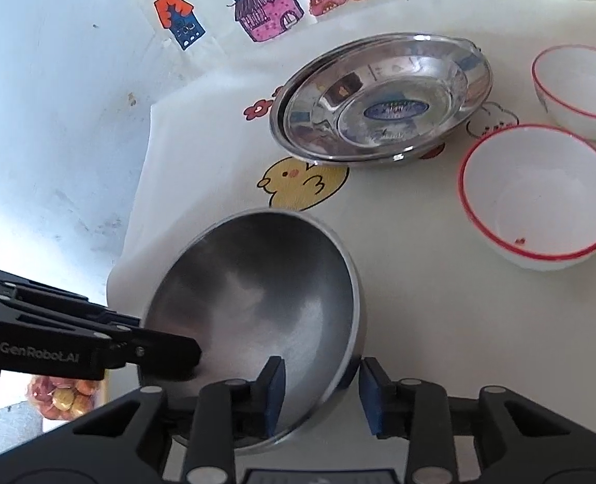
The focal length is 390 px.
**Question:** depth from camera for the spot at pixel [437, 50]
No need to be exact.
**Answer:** 268 mm.

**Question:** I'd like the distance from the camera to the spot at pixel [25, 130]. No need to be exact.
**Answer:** 455 mm.

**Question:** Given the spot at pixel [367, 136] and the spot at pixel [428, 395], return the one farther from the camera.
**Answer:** The spot at pixel [367, 136].

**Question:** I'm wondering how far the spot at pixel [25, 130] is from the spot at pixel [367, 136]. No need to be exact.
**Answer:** 509 mm.

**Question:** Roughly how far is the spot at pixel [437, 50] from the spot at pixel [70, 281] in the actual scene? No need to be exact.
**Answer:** 811 mm.

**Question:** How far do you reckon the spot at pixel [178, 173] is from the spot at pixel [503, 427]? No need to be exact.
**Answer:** 356 mm.

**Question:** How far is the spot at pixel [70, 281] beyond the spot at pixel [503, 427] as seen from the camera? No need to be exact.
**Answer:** 679 mm.

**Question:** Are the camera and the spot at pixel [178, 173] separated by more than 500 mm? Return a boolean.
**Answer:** False

